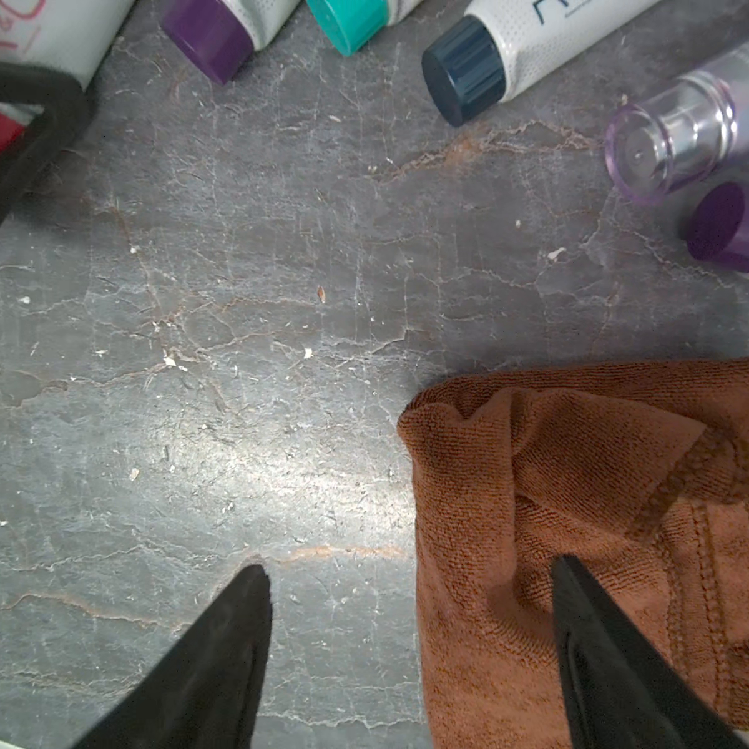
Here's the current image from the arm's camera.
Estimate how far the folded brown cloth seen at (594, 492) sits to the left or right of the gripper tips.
6.2 cm right
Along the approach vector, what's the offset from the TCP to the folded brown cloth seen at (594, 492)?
4.7 cm
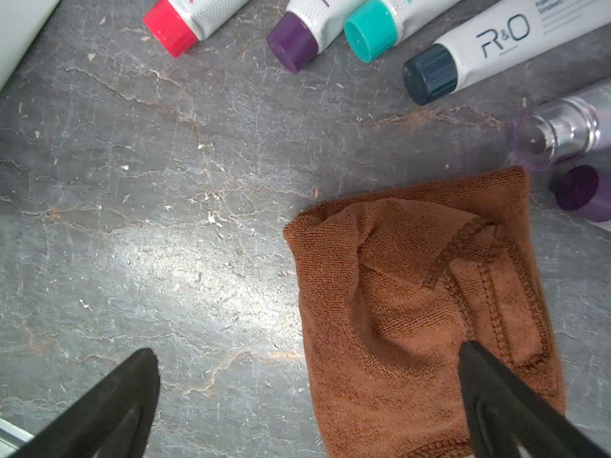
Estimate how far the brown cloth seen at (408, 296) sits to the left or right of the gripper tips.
5.6 cm right
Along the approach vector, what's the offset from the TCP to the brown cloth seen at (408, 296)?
6.8 cm
